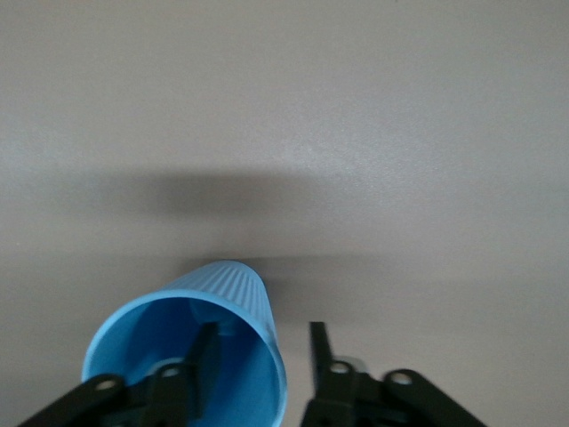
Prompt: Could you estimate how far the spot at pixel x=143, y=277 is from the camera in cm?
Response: 24.1 cm

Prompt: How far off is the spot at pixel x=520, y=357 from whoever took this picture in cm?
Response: 24.7 cm

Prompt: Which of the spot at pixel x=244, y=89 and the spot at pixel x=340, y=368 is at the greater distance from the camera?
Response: the spot at pixel x=244, y=89

